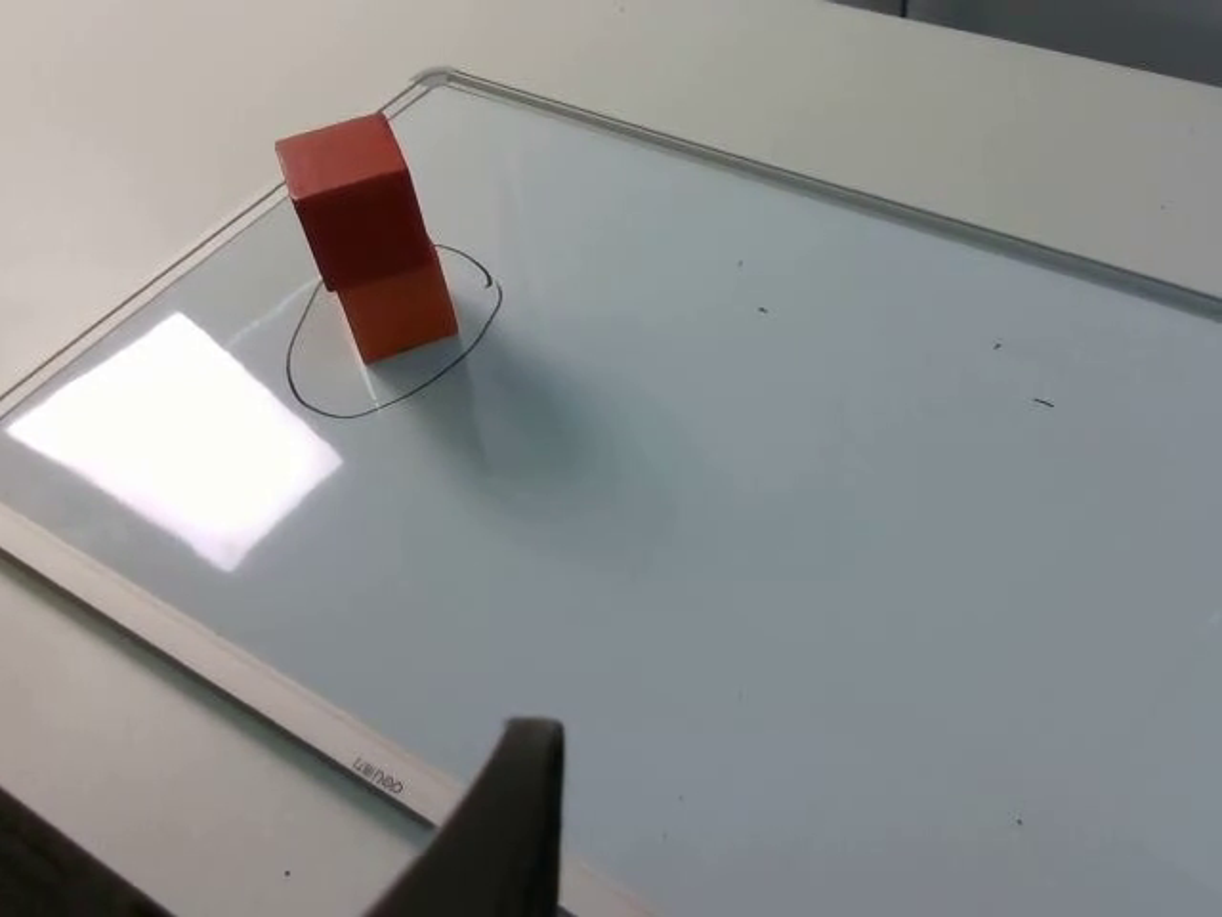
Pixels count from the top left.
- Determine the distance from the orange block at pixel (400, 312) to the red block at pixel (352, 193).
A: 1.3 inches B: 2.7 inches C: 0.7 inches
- B
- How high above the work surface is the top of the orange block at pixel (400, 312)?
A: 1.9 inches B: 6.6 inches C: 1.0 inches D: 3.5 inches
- A
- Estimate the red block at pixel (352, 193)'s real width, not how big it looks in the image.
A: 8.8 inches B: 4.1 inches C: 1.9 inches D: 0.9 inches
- C
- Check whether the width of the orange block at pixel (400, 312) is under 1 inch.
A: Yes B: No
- B
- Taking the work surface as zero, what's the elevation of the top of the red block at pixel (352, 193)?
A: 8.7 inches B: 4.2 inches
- B
